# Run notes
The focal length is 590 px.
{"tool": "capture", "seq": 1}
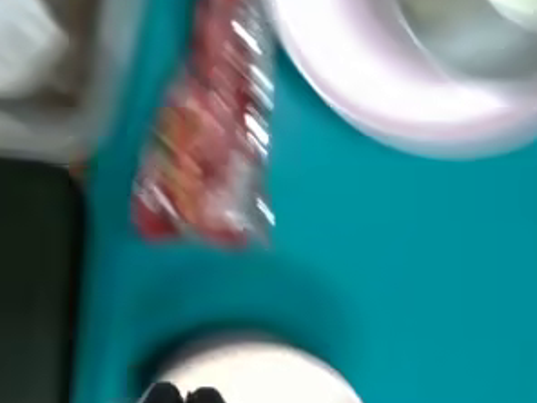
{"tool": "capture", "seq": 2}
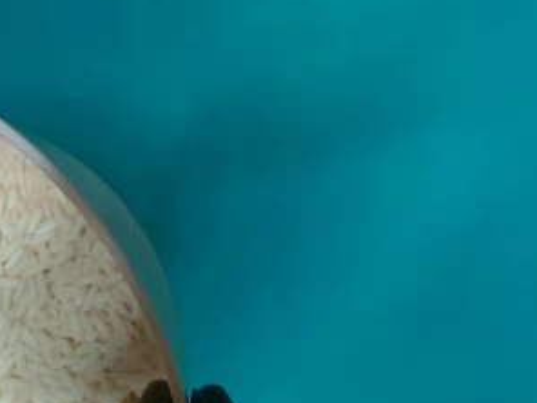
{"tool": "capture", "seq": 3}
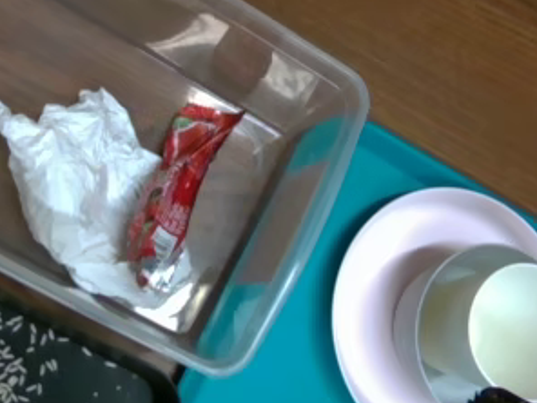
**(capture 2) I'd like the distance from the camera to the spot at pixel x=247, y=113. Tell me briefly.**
I'd say 18.2 cm.

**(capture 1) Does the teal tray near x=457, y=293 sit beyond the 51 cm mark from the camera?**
nope

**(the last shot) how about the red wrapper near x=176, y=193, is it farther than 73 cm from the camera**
nope

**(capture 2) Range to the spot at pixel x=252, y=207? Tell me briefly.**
Depth: 18.4 cm.

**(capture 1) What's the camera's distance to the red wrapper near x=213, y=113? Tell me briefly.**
It's about 27.2 cm away.

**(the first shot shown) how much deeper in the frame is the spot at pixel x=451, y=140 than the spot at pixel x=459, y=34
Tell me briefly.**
By about 6.0 cm.

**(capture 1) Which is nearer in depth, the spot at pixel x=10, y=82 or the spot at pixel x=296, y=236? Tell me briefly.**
Should be the spot at pixel x=10, y=82.

